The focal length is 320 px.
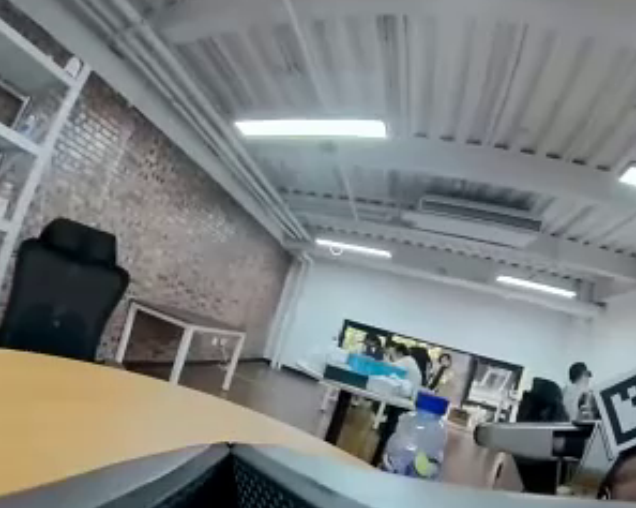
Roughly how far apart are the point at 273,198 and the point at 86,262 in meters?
3.328

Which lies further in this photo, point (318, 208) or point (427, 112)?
point (318, 208)

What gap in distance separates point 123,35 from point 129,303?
223.2 cm

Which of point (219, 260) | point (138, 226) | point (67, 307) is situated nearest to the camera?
point (67, 307)

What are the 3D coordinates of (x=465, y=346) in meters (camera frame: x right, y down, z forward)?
(2.317, 1.375, 4.908)

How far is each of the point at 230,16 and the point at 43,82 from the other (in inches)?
45.53

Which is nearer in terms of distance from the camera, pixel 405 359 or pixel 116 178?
pixel 116 178

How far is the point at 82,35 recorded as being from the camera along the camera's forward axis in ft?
5.514

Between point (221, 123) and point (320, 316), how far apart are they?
11.909 feet

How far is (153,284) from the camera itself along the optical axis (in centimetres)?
290.6

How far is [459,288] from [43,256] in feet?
17.340

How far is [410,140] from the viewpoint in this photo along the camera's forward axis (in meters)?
3.009

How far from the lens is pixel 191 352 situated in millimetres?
3769

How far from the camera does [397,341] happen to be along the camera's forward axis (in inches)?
201.01

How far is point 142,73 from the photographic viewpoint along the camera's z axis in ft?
7.482

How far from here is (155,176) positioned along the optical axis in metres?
2.703

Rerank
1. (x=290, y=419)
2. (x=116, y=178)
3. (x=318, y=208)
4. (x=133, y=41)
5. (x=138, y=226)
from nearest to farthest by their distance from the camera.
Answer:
(x=133, y=41) → (x=116, y=178) → (x=138, y=226) → (x=290, y=419) → (x=318, y=208)

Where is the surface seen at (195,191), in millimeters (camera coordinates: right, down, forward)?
(-1301, -696, 3326)

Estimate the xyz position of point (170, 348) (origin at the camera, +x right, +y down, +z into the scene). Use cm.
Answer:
(-165.7, 108.6, 333.4)

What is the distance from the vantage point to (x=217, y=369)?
404.0 centimetres

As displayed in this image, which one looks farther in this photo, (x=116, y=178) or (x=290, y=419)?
(x=290, y=419)

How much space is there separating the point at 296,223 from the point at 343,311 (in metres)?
1.655

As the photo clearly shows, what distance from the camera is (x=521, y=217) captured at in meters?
3.440
